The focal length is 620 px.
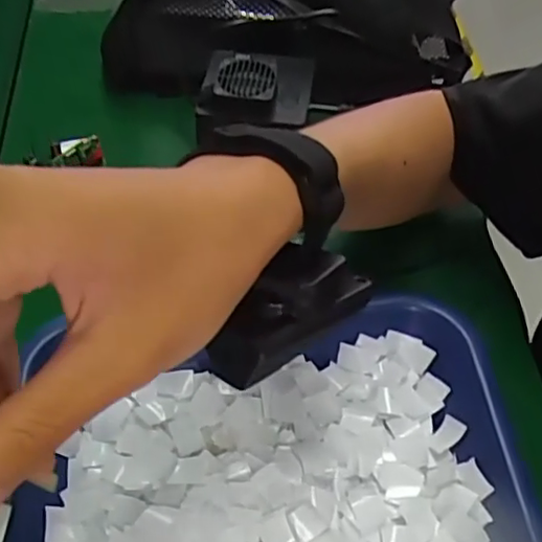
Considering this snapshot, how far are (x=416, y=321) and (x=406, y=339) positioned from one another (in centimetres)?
1.2

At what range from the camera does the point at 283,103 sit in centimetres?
42.6

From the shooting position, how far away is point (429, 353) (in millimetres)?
351

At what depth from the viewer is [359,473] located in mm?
317

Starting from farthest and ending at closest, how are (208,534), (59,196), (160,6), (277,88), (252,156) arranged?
(160,6) → (277,88) → (208,534) → (252,156) → (59,196)

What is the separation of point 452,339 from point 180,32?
0.313 m

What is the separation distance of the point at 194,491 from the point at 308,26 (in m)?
0.320

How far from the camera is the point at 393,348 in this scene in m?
0.356

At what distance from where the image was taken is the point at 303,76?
45.2 cm

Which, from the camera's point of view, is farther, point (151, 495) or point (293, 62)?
point (293, 62)

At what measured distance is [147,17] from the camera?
47.3 centimetres

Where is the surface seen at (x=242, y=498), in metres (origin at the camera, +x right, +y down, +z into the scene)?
(-0.014, 0.112, 0.300)

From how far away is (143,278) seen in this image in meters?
0.160

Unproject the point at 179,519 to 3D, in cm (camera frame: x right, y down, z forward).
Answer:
(-4.4, 12.0, 29.3)

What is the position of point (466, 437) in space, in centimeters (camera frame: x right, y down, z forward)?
(9.9, 8.5, 32.3)

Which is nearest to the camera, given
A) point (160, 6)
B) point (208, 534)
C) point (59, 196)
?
point (59, 196)

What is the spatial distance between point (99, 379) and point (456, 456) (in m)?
0.225

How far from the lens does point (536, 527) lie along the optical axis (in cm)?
29.5

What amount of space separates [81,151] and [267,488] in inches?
10.33

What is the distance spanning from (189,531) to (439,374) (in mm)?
157

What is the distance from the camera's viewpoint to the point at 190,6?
47.3 centimetres

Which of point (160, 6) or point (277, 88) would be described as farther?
point (160, 6)

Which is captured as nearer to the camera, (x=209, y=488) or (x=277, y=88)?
(x=209, y=488)
